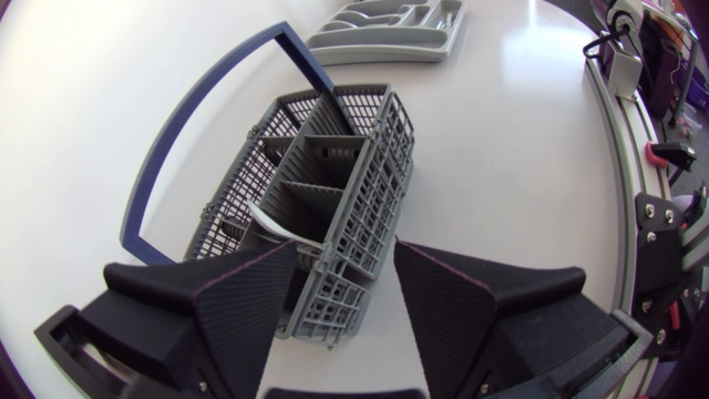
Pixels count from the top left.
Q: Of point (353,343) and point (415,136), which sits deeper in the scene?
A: point (415,136)
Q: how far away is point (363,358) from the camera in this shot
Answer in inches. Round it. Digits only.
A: 8
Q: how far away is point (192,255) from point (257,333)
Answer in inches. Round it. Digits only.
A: 8
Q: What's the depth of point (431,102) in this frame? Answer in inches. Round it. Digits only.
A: 14
